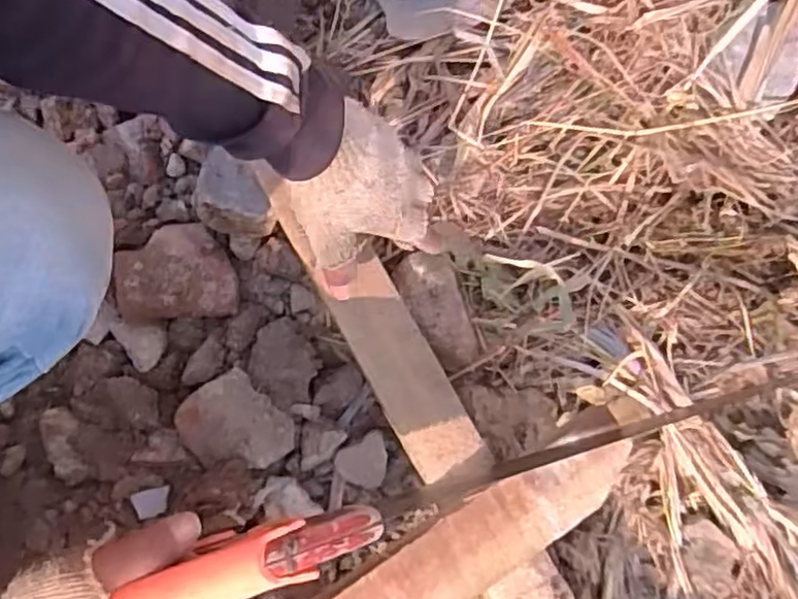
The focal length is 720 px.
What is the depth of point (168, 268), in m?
0.593
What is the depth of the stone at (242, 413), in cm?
59.3
